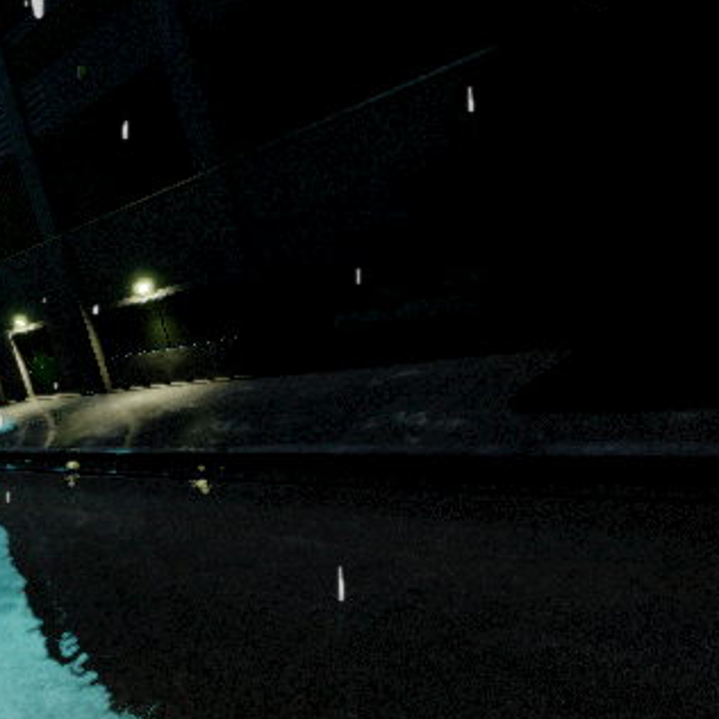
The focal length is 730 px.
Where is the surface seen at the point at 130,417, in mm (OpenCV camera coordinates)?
(-5826, 1492, 17967)

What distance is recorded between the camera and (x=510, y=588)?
5.73 m

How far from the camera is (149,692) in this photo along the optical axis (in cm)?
541

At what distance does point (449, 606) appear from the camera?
5.67 meters

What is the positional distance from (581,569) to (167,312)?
16.2 meters

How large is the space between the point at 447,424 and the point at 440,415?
0.38 metres

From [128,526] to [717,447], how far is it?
691cm

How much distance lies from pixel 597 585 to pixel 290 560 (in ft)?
9.71

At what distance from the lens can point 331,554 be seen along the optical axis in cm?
709

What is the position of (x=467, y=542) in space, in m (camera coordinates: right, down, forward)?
(0.94, 1.66, 6.66)

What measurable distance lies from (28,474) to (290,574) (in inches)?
374

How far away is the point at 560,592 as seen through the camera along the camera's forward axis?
18.1 ft

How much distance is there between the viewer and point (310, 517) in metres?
8.17

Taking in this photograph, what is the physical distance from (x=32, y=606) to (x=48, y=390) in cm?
1996

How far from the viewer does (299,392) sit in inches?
584

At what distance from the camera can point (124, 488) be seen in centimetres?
1136

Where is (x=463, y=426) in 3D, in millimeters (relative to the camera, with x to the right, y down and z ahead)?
(1429, 969, 10527)

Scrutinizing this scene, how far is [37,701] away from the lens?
5.63 meters
